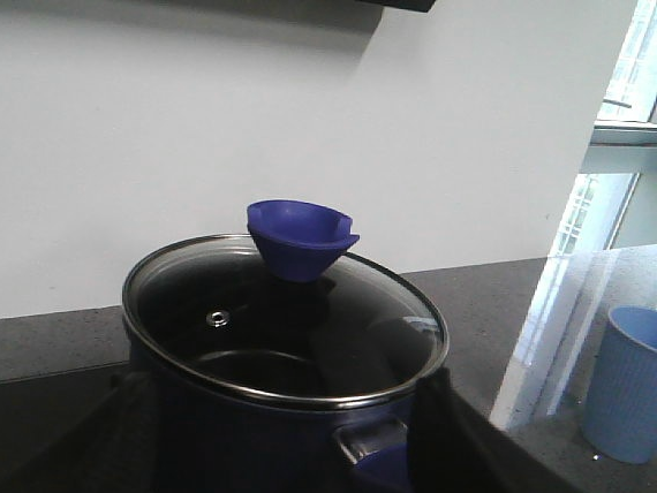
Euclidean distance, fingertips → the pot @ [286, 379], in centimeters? 12.6
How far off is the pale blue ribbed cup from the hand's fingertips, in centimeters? 43.5
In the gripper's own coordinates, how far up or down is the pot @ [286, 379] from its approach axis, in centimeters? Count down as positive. 6.3
